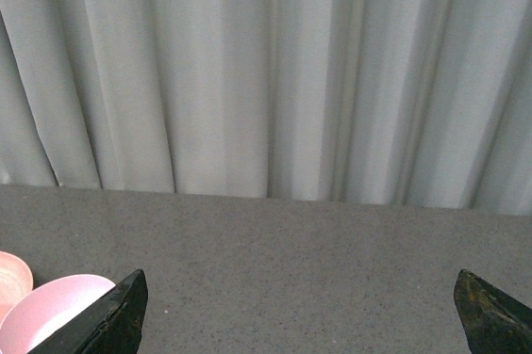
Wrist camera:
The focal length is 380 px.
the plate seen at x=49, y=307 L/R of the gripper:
left
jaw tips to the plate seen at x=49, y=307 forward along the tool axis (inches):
9.1
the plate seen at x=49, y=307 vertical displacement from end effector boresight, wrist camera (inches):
down: 10.2
